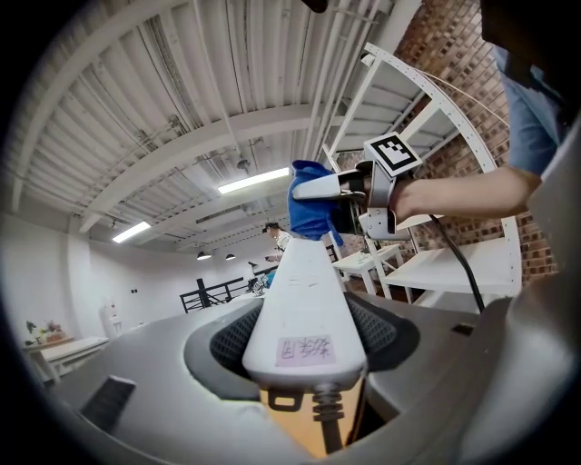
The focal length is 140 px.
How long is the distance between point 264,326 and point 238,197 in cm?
327.4

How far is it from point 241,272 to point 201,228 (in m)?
1.913

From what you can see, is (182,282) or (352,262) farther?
(182,282)

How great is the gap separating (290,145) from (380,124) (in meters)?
1.684

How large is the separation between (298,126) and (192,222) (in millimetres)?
3530

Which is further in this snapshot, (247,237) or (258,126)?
(247,237)

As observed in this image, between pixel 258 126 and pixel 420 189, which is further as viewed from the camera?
pixel 258 126

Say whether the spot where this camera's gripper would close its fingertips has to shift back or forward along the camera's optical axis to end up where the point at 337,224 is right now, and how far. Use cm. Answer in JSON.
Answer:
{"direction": "forward", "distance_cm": 9.3}

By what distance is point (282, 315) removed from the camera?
0.073m

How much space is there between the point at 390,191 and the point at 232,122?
76.11 inches

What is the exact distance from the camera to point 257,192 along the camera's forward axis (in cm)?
303.4

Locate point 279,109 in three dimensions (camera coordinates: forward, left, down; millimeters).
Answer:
(1405, 242, -1523)

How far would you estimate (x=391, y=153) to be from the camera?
0.436ft

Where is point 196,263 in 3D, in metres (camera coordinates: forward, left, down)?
(4.207, 3.658, 1.245)

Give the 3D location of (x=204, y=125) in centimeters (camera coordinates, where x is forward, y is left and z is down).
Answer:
(127.5, 117.0, -129.9)

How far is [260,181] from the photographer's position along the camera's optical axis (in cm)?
209.9

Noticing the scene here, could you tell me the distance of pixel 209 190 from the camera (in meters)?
2.525

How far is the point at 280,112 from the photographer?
1402 mm

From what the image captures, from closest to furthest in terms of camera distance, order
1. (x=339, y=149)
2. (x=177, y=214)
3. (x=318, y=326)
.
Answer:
(x=318, y=326) < (x=339, y=149) < (x=177, y=214)

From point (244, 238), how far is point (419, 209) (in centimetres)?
491.8

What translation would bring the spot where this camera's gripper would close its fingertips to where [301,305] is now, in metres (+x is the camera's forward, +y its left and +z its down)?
(-0.029, 0.006, -0.004)

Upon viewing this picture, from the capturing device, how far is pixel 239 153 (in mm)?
1606

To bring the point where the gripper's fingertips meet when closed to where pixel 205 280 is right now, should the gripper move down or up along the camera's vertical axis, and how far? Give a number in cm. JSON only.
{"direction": "down", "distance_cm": 172.1}

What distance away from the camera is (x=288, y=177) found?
10.394ft

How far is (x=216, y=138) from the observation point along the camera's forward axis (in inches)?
50.56

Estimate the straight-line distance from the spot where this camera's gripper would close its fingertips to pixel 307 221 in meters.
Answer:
0.102

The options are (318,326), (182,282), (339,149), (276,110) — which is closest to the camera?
(318,326)
